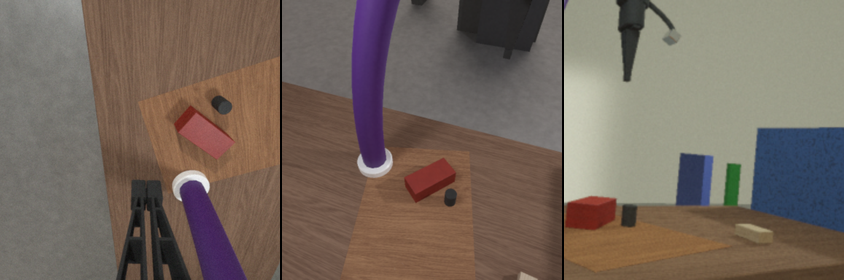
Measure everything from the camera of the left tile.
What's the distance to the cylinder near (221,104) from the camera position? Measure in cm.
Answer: 38.9 cm.
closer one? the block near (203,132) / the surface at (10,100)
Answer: The block near (203,132).
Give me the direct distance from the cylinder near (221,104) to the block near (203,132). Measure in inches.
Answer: 2.4 in.
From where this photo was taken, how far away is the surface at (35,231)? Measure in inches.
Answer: 57.6 in.
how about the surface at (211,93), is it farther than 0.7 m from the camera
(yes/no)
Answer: No.
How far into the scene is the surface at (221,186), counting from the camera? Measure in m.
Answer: 0.537 m.
